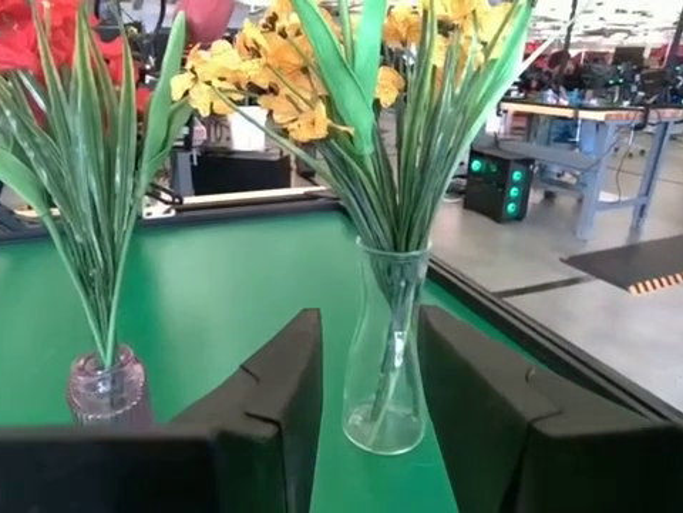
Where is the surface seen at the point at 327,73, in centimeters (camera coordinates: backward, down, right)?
(-22.4, -8.9, -0.7)

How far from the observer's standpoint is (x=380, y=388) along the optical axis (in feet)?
0.994

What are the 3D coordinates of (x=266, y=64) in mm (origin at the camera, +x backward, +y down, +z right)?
(-232, -97, -38)

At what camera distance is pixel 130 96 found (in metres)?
0.261

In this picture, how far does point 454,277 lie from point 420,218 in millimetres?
310

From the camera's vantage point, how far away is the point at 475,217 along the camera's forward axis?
12.314 ft

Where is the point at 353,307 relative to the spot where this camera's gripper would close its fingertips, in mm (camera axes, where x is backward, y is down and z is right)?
(-393, 37, 8)

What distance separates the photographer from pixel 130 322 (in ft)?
1.488

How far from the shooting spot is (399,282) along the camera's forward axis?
27.3cm

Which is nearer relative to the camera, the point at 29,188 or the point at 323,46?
the point at 323,46

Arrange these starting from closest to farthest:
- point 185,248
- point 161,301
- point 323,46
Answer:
point 323,46 → point 161,301 → point 185,248

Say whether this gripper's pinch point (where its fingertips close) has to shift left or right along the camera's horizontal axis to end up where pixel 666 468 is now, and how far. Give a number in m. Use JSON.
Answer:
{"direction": "right", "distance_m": 0.023}

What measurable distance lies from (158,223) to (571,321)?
2.068 metres

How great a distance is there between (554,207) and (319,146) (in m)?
4.220

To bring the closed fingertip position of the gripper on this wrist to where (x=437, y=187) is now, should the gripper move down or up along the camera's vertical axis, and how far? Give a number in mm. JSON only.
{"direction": "up", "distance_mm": 56}

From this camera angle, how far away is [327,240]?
2.282 ft

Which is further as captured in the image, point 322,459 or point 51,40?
point 322,459

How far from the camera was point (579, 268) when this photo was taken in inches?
110.71

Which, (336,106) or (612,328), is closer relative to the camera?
(336,106)

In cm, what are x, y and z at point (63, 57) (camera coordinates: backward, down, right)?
(-24.2, -10.9, -15.2)

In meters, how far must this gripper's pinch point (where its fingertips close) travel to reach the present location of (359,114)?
0.154

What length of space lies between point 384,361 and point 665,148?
3983 millimetres

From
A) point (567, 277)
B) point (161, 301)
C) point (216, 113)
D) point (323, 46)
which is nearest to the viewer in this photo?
point (323, 46)

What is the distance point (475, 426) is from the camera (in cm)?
7.5

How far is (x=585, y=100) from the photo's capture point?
11.072 ft

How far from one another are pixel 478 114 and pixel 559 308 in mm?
2354

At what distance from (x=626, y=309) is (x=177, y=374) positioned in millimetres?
2510
